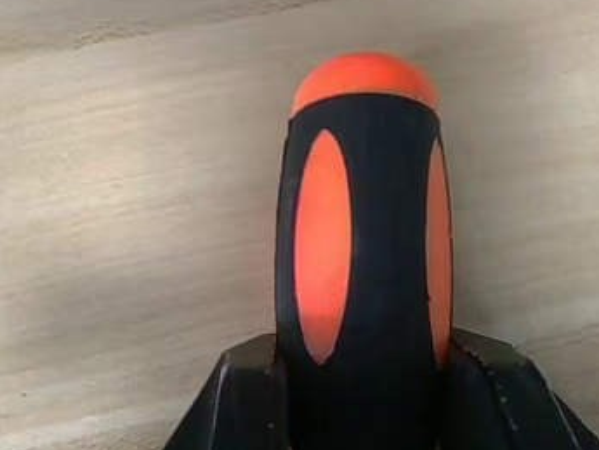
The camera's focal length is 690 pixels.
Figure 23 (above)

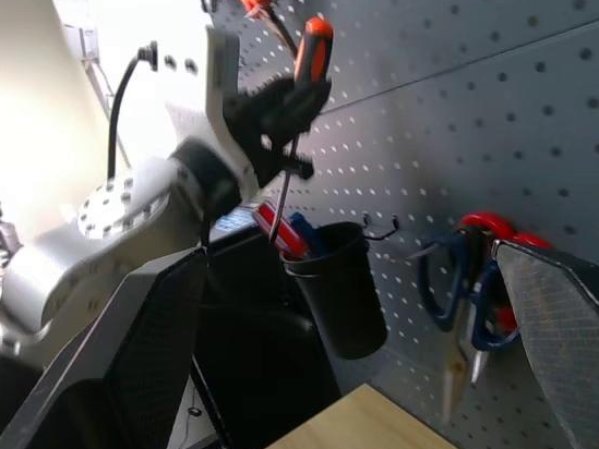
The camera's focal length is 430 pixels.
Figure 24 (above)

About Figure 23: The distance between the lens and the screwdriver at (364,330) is 0.087 m.
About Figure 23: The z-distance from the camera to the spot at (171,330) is 0.111 m.
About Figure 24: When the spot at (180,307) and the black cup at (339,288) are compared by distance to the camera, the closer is the spot at (180,307).
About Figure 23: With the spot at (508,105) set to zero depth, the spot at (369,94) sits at -0.030 m.
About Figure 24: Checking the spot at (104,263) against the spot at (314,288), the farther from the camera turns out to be the spot at (314,288).
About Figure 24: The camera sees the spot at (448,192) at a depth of 0.321 m.
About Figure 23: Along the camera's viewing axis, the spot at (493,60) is 0.129 m out.
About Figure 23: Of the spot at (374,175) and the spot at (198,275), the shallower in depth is the spot at (374,175).
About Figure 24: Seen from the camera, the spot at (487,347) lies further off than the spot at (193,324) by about 0.226 m.
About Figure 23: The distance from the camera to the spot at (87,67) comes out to 0.127 m.
